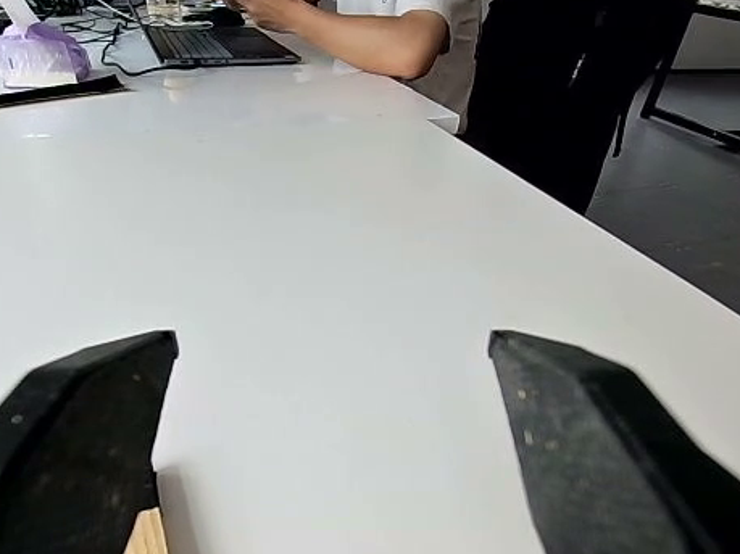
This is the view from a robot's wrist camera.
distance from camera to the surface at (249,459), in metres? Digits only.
0.207
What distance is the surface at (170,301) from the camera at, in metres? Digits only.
0.297
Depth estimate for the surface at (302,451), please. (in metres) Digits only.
0.213
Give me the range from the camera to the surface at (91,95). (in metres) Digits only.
0.627
